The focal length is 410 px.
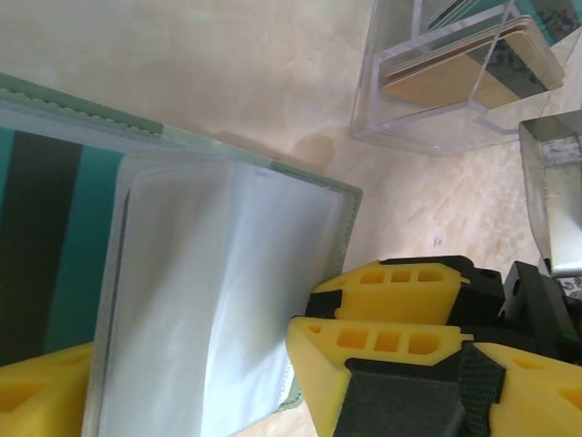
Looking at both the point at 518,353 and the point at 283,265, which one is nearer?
the point at 518,353

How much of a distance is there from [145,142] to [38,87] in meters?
0.03

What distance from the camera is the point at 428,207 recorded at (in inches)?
9.95

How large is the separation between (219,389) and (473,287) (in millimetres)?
98

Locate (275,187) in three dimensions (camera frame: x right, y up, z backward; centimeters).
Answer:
(-0.5, 1.0, -13.4)

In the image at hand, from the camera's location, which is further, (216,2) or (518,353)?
(216,2)

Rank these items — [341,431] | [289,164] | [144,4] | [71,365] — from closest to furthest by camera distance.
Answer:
[71,365] < [144,4] < [341,431] < [289,164]

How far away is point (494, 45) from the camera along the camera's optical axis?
13.9 cm

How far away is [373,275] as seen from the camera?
17.4cm

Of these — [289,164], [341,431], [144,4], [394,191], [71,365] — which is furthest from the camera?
[394,191]

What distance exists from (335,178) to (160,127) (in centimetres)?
8.5

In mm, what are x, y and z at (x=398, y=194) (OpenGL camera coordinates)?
(58, 13, -219)

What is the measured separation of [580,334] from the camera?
132mm

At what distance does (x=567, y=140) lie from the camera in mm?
98

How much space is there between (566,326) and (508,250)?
357 millimetres

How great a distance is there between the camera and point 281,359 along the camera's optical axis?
0.16m

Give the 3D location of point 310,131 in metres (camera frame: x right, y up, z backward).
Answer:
(0.007, 0.033, -0.154)

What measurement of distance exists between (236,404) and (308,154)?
0.10 m

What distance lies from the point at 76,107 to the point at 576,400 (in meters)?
0.12

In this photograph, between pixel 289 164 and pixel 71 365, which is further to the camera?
pixel 289 164

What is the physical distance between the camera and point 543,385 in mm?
69

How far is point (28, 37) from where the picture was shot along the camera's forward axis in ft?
0.27

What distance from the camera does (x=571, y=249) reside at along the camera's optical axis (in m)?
0.10
